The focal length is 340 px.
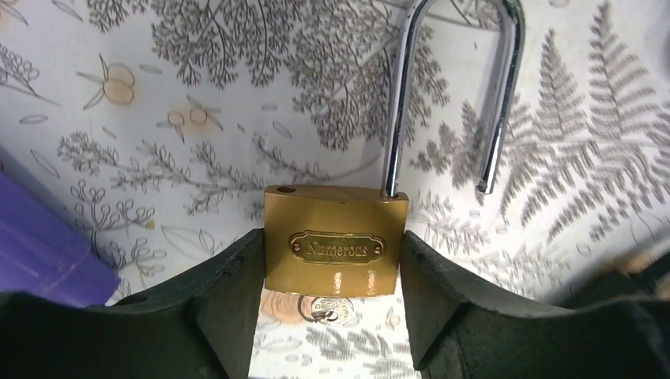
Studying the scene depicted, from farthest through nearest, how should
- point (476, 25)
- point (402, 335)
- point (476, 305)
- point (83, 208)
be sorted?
point (402, 335)
point (83, 208)
point (476, 25)
point (476, 305)

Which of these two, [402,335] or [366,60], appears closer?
[366,60]

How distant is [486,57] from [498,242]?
0.283 feet

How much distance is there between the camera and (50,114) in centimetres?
13.1

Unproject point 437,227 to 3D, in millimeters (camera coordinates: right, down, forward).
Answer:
(47, 16, 158)

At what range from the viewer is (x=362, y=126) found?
13.7 cm

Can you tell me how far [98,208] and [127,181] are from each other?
2.0cm

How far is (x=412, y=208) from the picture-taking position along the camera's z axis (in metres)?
0.15

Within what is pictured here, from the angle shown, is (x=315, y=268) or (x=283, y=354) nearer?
(x=315, y=268)

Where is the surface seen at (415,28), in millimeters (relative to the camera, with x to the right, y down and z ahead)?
(28, -59, 121)

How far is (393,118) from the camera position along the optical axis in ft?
0.44

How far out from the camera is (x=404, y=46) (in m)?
0.12

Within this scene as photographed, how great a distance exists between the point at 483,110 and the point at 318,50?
0.07 meters

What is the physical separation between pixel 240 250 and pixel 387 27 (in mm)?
94

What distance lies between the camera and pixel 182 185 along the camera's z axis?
145 mm

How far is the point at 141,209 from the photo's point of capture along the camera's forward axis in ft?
0.49

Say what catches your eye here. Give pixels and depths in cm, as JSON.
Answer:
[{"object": "key", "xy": [324, 309], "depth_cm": 17.7}, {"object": "brass padlock", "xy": [336, 249], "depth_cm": 13.4}]

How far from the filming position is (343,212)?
129mm
